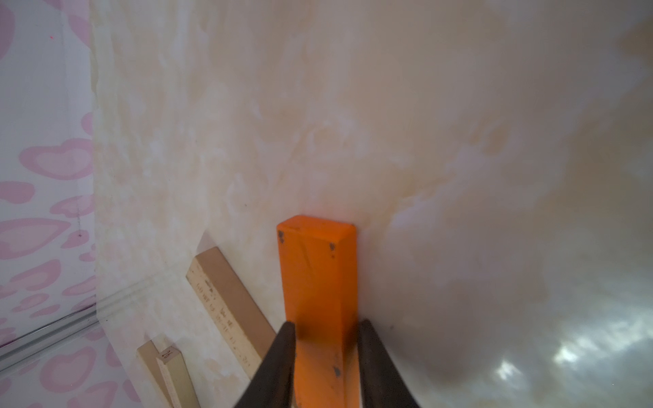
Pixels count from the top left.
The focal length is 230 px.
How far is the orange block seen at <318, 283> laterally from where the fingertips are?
2 mm left
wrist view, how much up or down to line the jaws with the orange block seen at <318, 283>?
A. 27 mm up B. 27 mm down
A. 27 mm up
